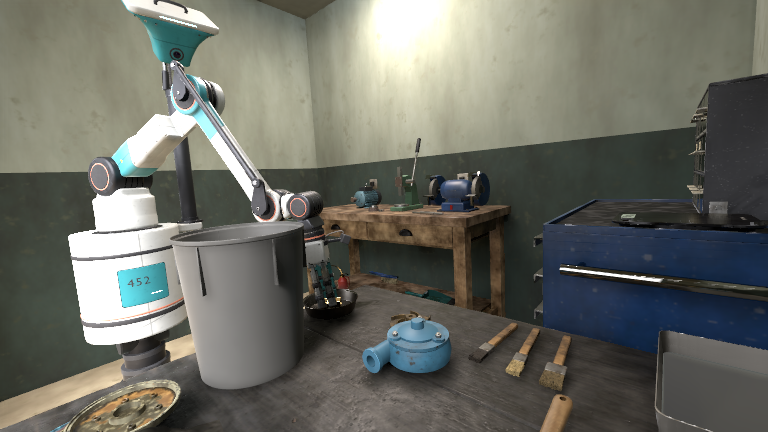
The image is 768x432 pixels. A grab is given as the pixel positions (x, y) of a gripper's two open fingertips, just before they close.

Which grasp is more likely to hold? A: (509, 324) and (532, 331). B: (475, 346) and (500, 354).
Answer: B

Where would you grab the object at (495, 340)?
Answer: [[485, 338], [509, 346]]

